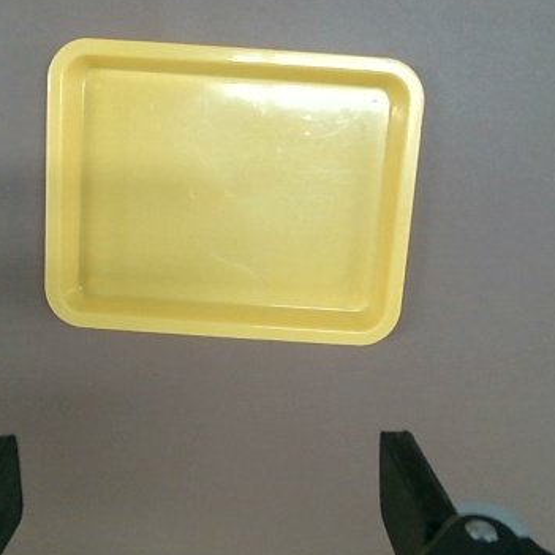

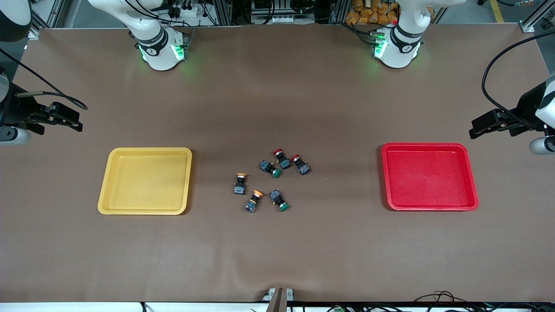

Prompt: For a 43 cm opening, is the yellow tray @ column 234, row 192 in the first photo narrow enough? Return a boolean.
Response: true

